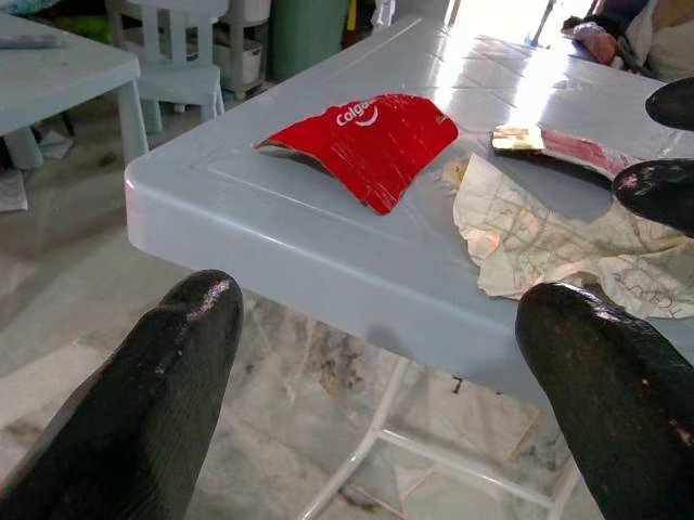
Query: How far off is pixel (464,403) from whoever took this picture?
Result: The z-distance from the camera to pixel (464,403) is 1.03 m.
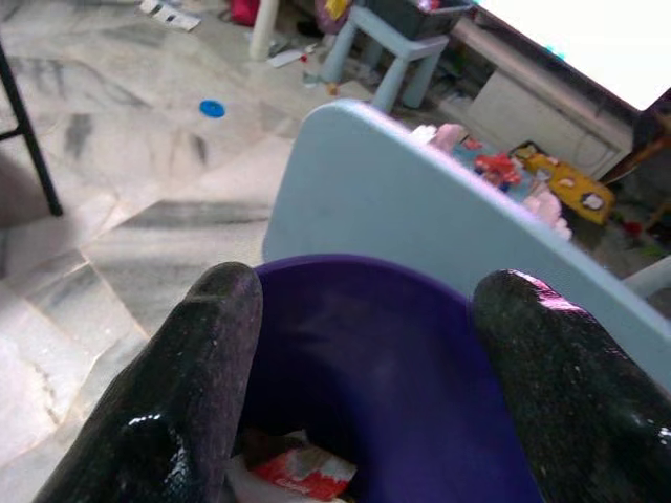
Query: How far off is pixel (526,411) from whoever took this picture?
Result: The z-distance from the camera to pixel (526,411) is 0.08 m.
